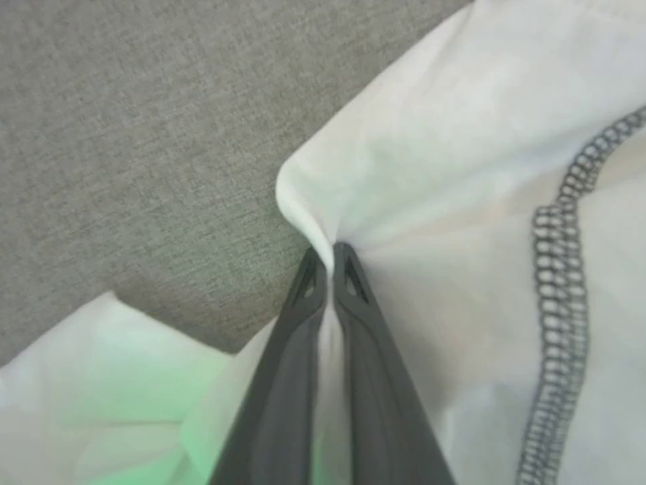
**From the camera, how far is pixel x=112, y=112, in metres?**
0.097

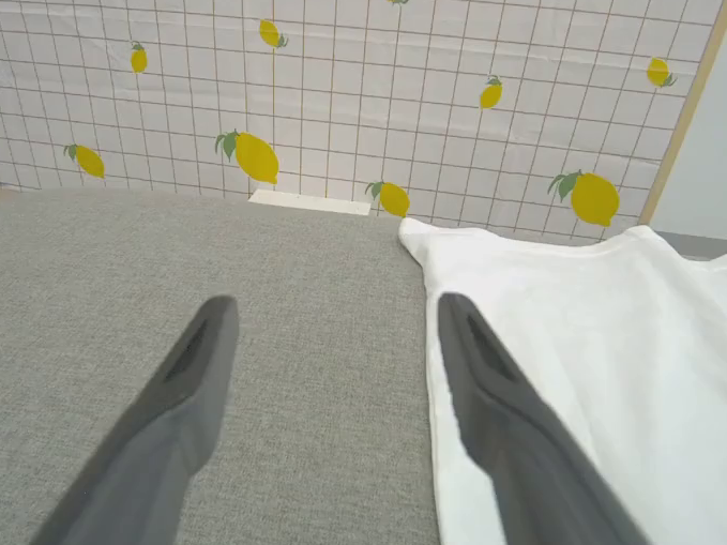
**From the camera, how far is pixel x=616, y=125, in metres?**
0.875

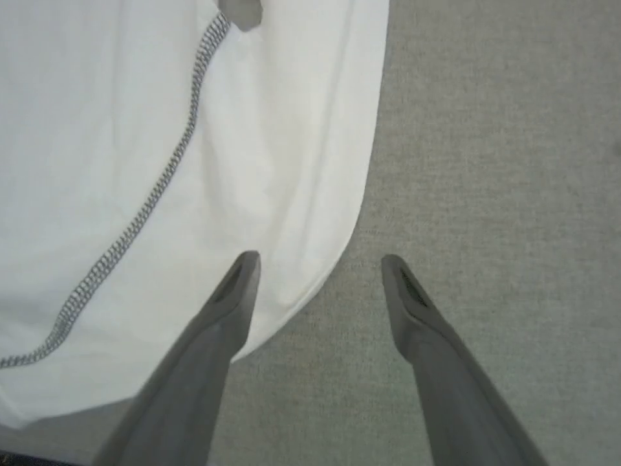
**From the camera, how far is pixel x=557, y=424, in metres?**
0.122

